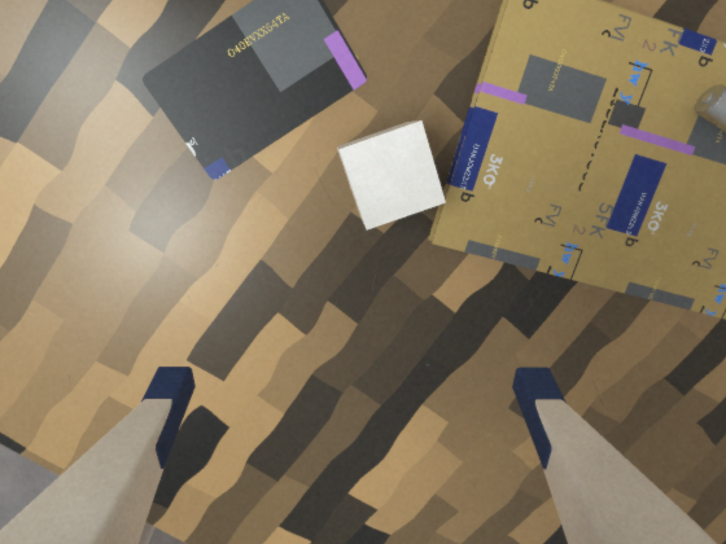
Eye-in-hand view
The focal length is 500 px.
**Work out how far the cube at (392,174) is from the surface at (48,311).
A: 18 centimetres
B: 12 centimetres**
A

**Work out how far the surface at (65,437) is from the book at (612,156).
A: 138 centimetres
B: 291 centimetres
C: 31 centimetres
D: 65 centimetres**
C

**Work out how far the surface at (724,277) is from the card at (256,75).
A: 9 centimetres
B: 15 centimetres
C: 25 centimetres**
C

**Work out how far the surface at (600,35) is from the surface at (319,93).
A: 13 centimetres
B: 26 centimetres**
A

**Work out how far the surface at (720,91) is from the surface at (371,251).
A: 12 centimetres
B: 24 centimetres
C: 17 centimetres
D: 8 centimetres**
C

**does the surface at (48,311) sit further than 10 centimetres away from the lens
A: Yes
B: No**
A

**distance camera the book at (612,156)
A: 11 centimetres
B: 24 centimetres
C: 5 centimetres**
B

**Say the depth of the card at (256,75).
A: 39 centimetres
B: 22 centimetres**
B

